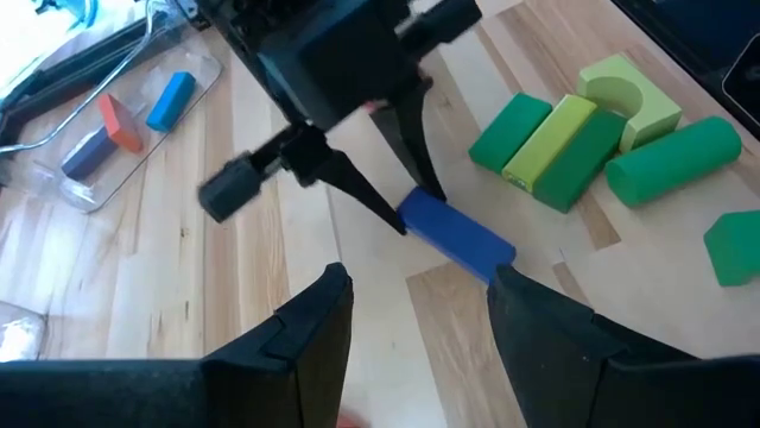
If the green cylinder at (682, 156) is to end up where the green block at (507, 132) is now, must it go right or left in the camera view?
left
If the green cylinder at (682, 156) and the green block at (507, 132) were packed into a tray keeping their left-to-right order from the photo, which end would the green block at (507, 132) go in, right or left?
left
